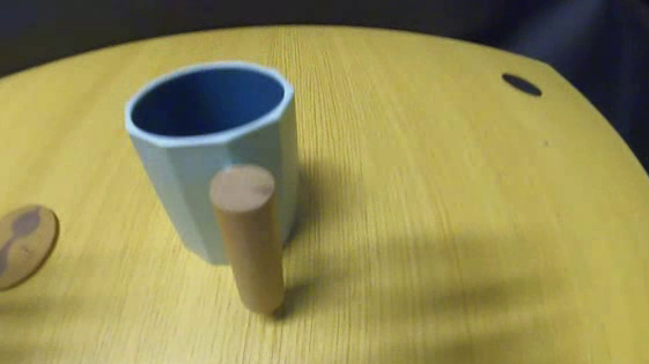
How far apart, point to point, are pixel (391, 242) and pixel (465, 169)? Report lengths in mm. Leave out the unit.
103
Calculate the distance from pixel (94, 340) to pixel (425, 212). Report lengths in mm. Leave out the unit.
213
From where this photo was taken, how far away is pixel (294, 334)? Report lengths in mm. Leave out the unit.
164
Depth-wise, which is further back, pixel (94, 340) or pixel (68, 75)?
pixel (68, 75)
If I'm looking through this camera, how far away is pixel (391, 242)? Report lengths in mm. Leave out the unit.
210
